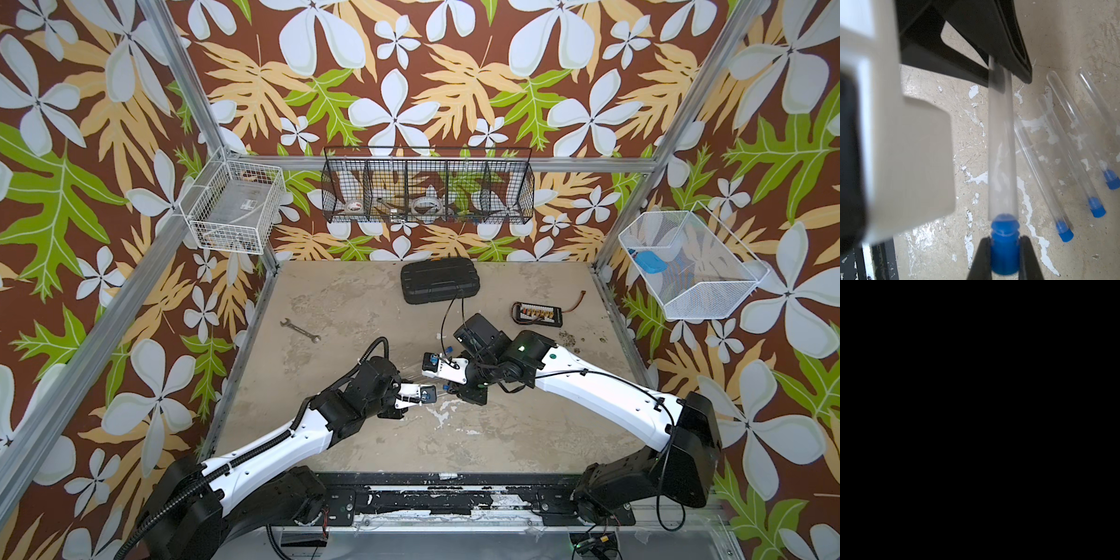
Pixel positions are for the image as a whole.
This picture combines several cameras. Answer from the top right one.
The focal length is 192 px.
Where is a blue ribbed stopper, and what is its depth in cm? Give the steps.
Pixel: (1005, 261)
Edge pixels: (990, 244), (1019, 244)
Span in the image = 1019 - 990 = 29 px
Physical span: about 1.3 cm
Depth = focal length * physical span / span in the image = 192 * 1.3 / 29 = 8.6 cm
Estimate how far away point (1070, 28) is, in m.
0.257
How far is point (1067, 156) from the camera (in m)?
0.252
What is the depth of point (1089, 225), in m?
0.251
